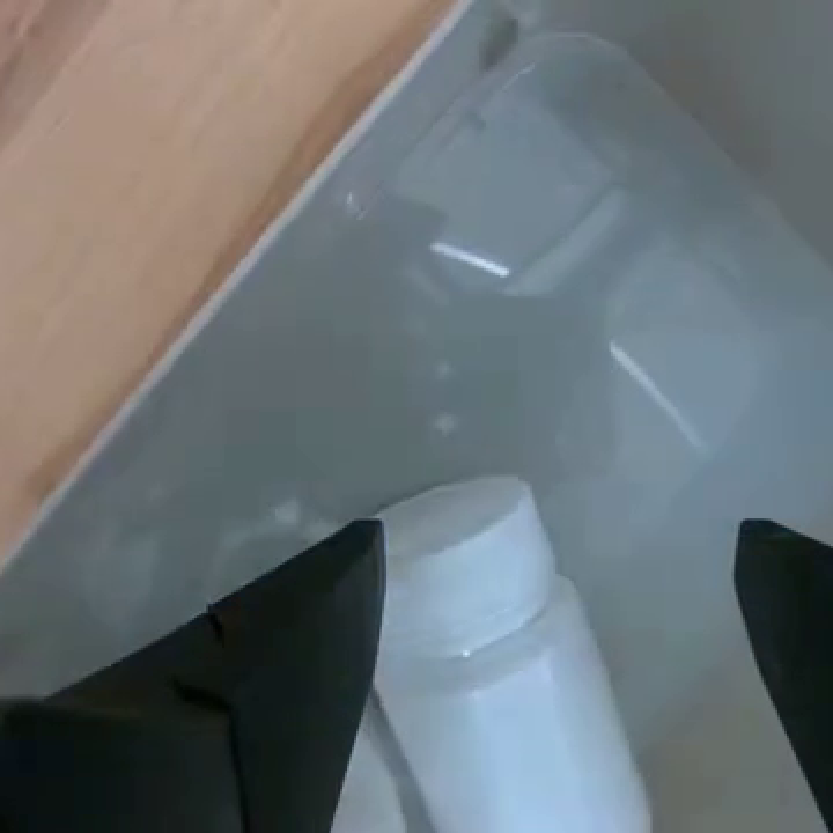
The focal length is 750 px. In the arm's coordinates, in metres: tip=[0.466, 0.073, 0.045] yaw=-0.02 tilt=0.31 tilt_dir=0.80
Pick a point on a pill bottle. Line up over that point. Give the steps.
Pill bottle: at (494, 625)
Going straight down, the gripper lands at: (530, 520)
Error right in the picture: about -0.007 m
Error up in the picture: about -0.015 m
Picture right, in the arm's axes = (cos(yaw), sin(yaw)) = (cos(-0.02), sin(-0.02)) = (1.000, -0.020)
Picture up, in the arm's axes = (-sin(yaw), cos(yaw)) = (0.020, 1.000)
Move = error right * picture right + error up * picture up = -0.007 * (1.000, -0.020) + (-0.015) * (0.020, 1.000) = (-0.007, -0.015) m
Goal = tip + move = (0.466, 0.073) + (-0.007, -0.015) = (0.459, 0.058) m
Length of the move = sqrt((-0.007)^2 + (-0.015)^2) = 0.017 m
Lined up to begin with (within 0.02 m)? 0.017 < 0.02, so yes
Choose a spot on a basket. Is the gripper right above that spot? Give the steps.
Basket: at (667, 327)
Going straight down, the gripper lands at: (530, 520)
Error right in the picture: about 0.035 m
Error up in the picture: about 0.032 m
Picture right, in the arm's axes = (cos(yaw), sin(yaw)) = (cos(-0.02), sin(-0.02)) = (1.000, -0.020)
Picture up, in the arm's axes = (-sin(yaw), cos(yaw)) = (0.020, 1.000)
Move = error right * picture right + error up * picture up = 0.035 * (1.000, -0.020) + 0.032 * (0.020, 1.000) = (0.036, 0.031) m
Goal = tip + move = (0.466, 0.073) + (0.036, 0.031) = (0.502, 0.104) m
Length of the move = sqrt(0.036^2 + 0.031^2) = 0.048 m
Lined up (within 0.02 m)? 0.048 >= 0.02, so no
